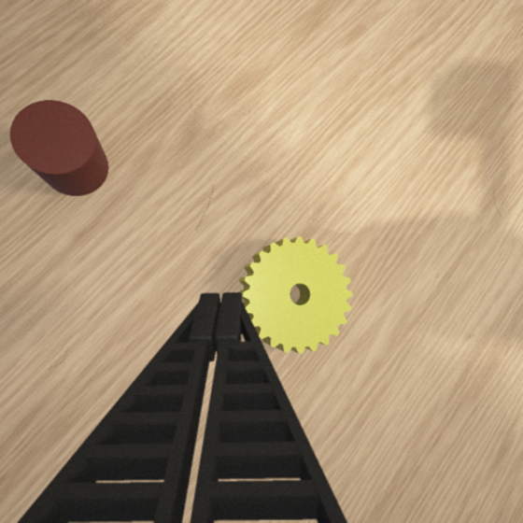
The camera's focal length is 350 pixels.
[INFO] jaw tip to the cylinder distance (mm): 82
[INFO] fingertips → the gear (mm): 61
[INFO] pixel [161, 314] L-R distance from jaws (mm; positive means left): +33
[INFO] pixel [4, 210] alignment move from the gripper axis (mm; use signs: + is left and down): [+94, -15]
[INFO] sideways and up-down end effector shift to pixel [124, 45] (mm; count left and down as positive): [+52, -74]
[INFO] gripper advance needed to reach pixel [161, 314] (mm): 32
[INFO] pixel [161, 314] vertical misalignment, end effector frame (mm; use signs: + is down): +31
